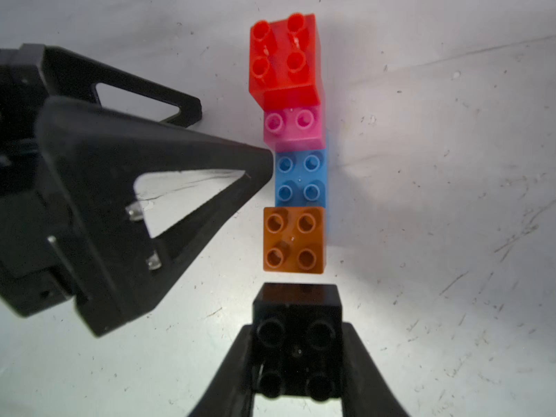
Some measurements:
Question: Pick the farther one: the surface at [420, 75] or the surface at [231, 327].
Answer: the surface at [231, 327]

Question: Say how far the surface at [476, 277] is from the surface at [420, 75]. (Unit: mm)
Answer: 119mm

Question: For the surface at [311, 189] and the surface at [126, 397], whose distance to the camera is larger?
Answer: the surface at [126, 397]

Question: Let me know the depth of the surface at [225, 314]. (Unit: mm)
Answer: 171mm

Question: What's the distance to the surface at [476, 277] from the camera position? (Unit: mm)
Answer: 126mm

